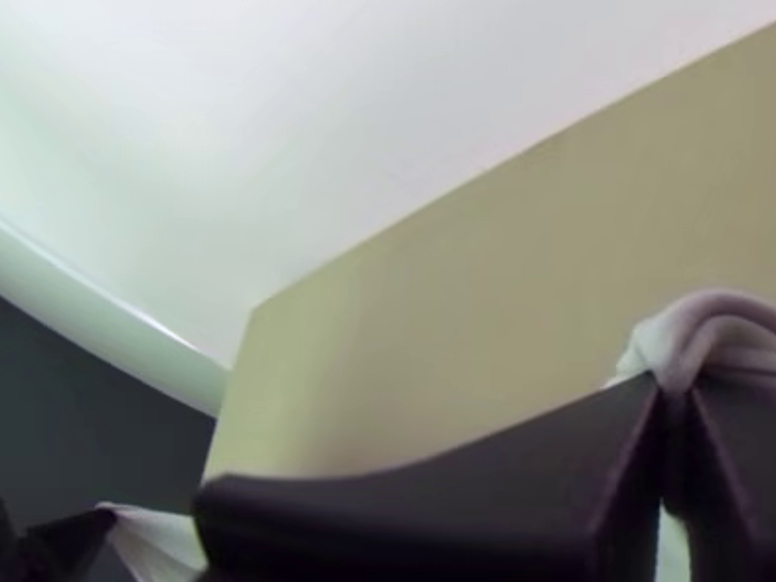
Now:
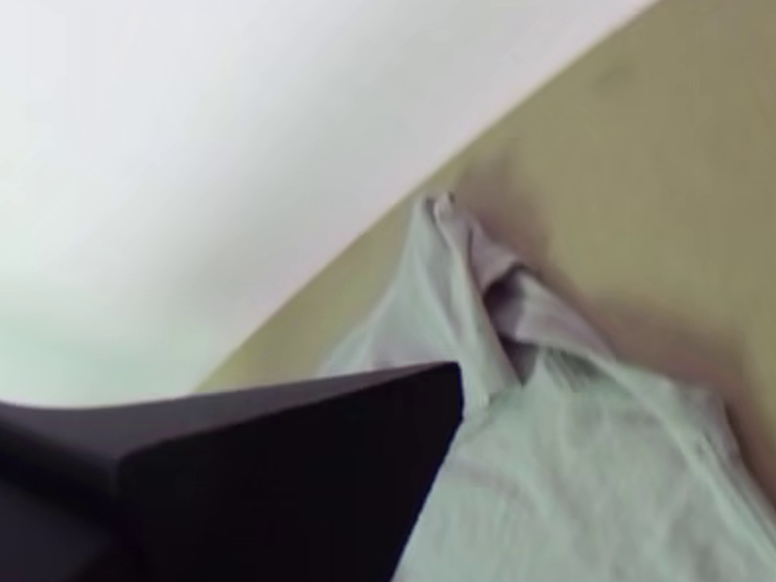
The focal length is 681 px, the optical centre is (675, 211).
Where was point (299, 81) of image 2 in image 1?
out of view
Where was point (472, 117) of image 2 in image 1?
[757, 5]
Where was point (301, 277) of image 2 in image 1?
[456, 176]
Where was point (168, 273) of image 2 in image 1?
[289, 130]
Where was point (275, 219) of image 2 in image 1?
[445, 88]
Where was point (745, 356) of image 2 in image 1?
out of view
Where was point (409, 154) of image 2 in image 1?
[655, 38]
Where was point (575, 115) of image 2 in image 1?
out of view
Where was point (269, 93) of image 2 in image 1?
out of view
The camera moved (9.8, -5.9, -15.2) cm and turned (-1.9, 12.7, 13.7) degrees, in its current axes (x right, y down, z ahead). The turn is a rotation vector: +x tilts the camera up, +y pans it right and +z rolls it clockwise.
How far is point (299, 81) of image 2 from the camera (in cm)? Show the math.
In image 1: out of view, so can't triangulate
Estimated depth: about 46.5 cm
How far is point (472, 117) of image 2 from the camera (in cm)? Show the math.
In image 1: (757, 5)
Lens distortion: too large to triangulate
Estimated depth: about 54.5 cm
